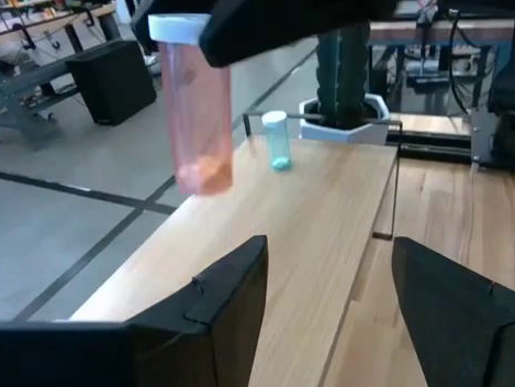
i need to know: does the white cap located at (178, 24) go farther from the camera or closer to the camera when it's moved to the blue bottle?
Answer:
farther
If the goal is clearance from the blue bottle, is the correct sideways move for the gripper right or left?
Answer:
right
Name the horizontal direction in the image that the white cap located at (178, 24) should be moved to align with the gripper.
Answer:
right
